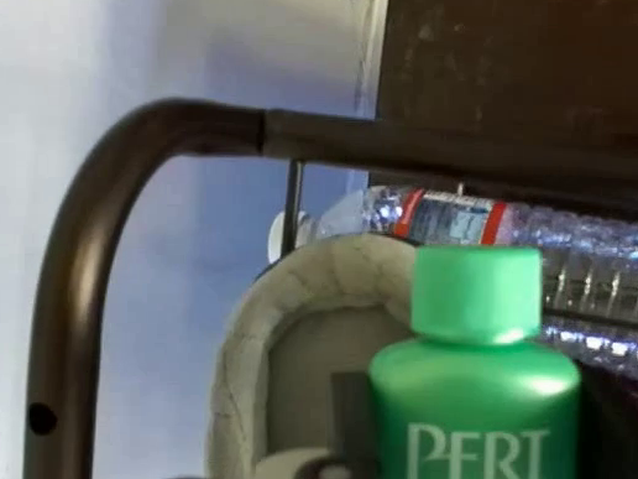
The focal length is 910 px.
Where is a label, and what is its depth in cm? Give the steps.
Location: (445, 218)
Endpoints: (403, 214), (498, 226)
Span in pixels = sqrt((498 - 403)^2 + (226 - 214)^2) = 96 px
True span: about 3.8 cm
Depth = focal length * true span / span in pixels = 910 * 3.8 / 96 = 36.0 cm
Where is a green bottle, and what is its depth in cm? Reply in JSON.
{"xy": [472, 389], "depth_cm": 15.2}
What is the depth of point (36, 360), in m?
0.185
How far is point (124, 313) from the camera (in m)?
0.797
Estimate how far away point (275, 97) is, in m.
1.012
